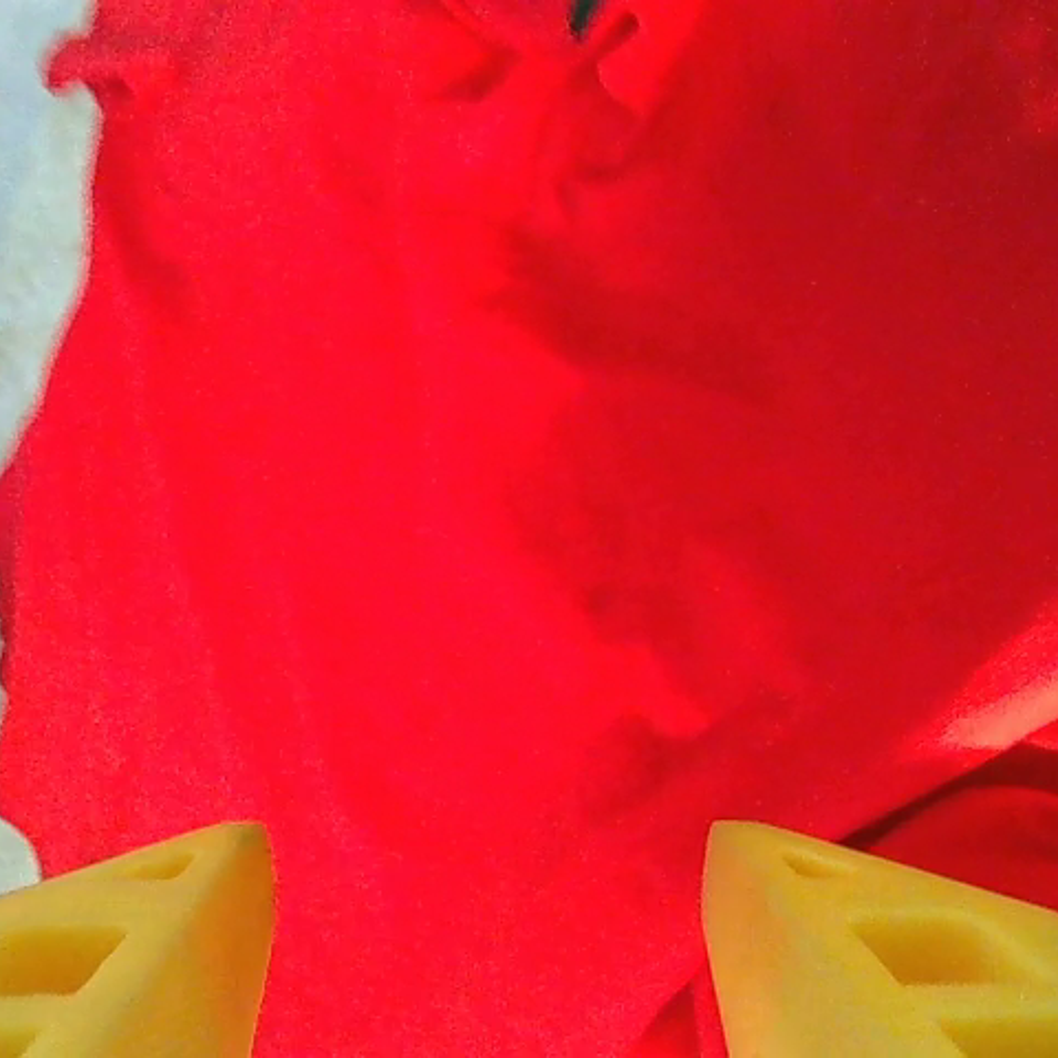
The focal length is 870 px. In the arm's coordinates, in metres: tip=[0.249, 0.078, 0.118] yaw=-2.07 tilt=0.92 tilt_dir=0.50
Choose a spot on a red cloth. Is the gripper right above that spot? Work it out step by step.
Red cloth: at (567, 452)
Spot straight below the gripper: (897, 720)
Error right in the image ≈ -0.078 m
Error up in the image ≈ 0.057 m
Image right, in the arm's axes = (cos(yaw), sin(yaw)) = (cos(-2.07), sin(-2.07)) = (-0.479, -0.878)
Image up, in the arm's axes = (-sin(yaw), cos(yaw)) = (0.878, -0.479)
Move = error right · image right + error up · image up = -0.078 · (-0.479, -0.878) + 0.057 · (0.878, -0.479) = (0.087, 0.041) m
Goal = tip + move = (0.249, 0.078) + (0.087, 0.041) = (0.336, 0.119) m
Length of the move = √(0.087² + 0.041²) = 0.096 m
Lined up (within 0.02 m)? 0.096 ≥ 0.02, so no
